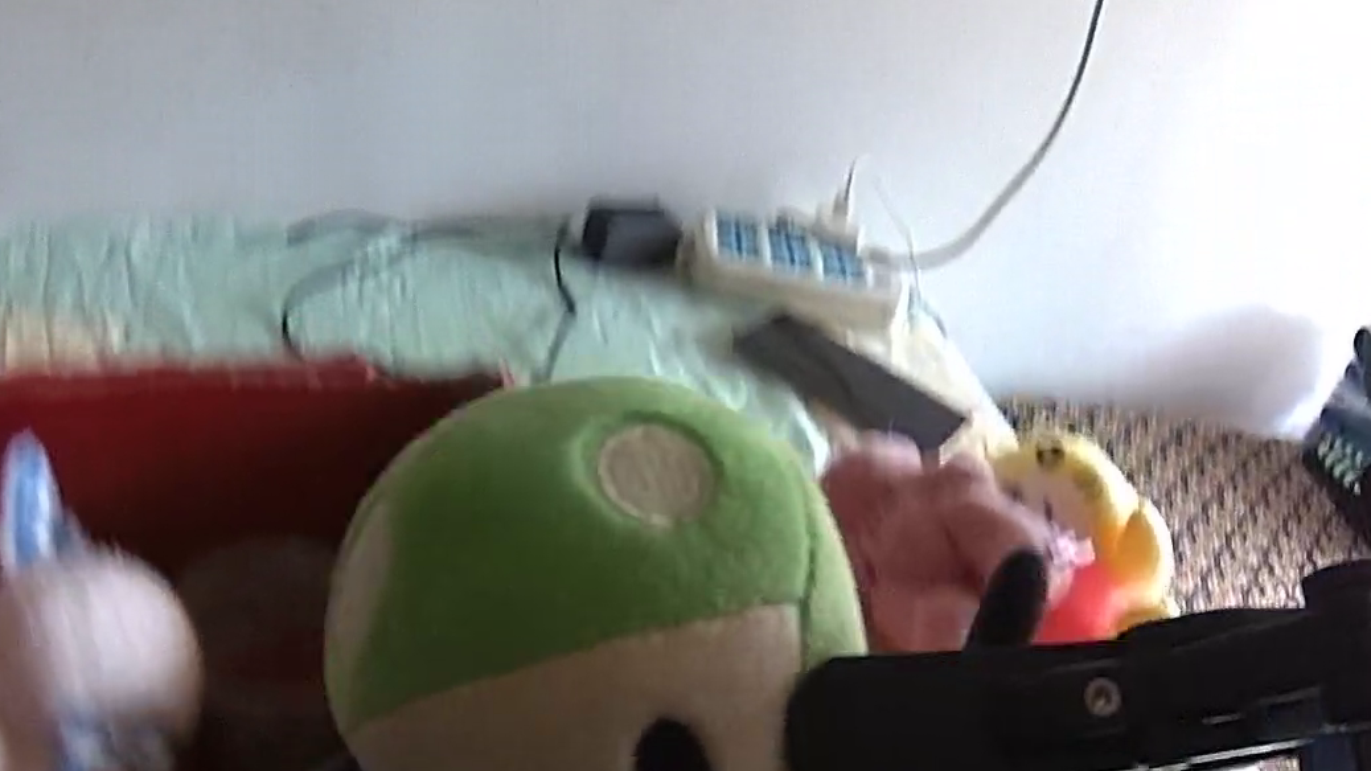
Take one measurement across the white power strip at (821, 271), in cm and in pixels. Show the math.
True size ~ 16.8 cm
Edges: (687, 232), (901, 295)
Apparent size = sqrt((901 - 687)**2 + (295 - 232)**2) = 223 px
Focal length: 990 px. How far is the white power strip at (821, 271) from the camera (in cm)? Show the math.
Distance from the camera = focal length * true size / apparent size = 990 * 16.8 / 223 = 74.6 cm
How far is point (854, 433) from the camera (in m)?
0.619
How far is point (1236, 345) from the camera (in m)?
1.077
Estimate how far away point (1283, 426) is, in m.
1.198
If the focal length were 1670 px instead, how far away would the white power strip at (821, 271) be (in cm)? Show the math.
Distance from the camera = focal length * true size / apparent size = 1670 * 16.8 / 223 = 125.8 cm
